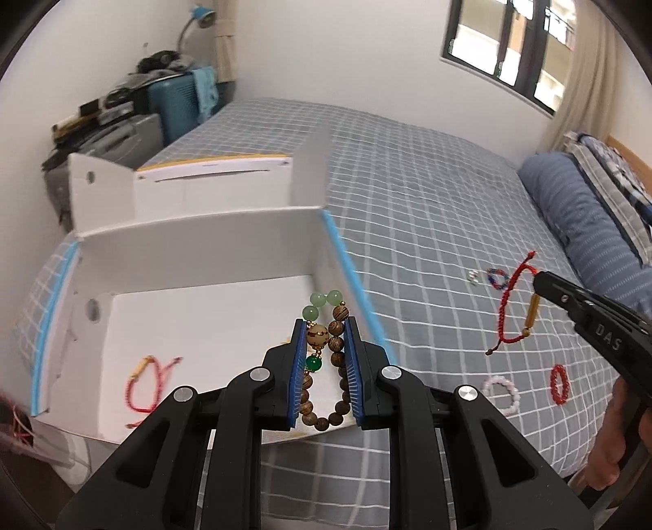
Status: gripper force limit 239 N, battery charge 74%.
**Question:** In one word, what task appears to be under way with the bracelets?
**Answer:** Sorting

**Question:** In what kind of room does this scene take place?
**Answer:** A bedroom

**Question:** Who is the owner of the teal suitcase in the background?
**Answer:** The photo cannot show that.

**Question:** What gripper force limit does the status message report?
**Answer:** 239 N

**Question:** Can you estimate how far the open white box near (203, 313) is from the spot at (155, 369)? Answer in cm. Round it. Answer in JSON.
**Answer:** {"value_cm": 10}

